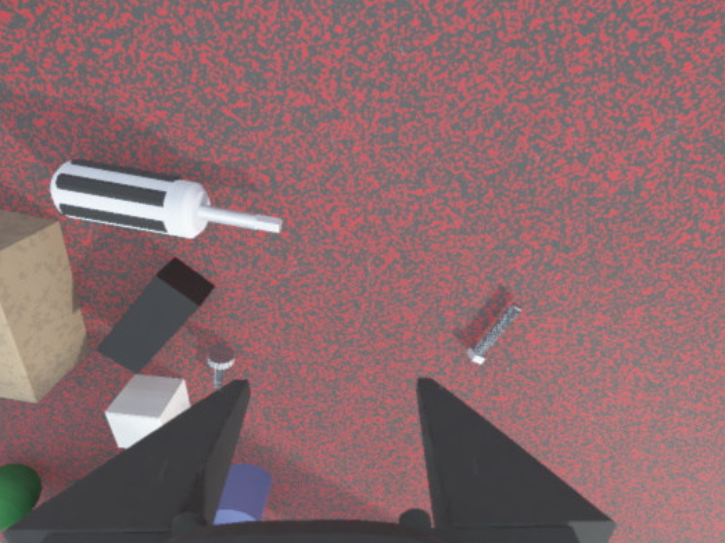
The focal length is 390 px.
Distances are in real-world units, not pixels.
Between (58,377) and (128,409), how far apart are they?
0.125 ft

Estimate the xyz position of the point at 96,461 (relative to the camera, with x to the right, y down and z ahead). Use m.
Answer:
(-0.196, 0.141, 0.288)

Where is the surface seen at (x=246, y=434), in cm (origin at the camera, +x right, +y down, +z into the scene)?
(-7.8, 11.0, 25.9)

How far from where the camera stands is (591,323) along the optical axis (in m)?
0.194

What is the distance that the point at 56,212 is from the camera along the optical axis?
0.186 metres

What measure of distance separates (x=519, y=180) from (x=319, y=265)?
0.321 feet

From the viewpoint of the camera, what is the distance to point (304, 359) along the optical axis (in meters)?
0.222

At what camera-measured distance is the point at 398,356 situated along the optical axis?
215mm

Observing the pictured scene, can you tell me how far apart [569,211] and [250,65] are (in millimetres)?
143

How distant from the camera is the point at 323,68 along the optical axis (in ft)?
0.482

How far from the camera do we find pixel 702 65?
13.6 cm

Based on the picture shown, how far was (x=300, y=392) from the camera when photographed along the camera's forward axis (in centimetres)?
23.5

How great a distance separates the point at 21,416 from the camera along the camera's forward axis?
0.876 ft
